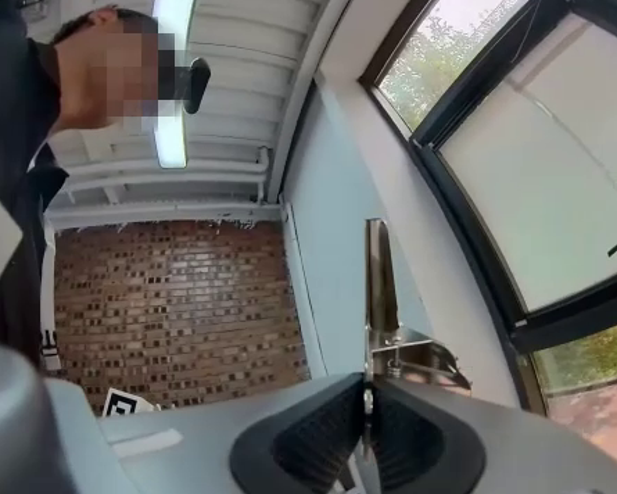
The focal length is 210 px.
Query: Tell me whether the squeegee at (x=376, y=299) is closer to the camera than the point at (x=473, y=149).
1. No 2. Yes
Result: 2
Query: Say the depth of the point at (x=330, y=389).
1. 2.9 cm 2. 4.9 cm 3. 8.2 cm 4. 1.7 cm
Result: 3
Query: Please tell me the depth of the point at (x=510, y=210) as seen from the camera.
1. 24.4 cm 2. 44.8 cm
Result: 2
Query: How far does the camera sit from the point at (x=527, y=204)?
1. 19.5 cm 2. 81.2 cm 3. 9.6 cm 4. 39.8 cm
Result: 4
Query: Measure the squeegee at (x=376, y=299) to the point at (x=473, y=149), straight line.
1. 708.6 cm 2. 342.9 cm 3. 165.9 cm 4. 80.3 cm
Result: 4
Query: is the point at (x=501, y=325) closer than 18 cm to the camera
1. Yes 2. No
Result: 2
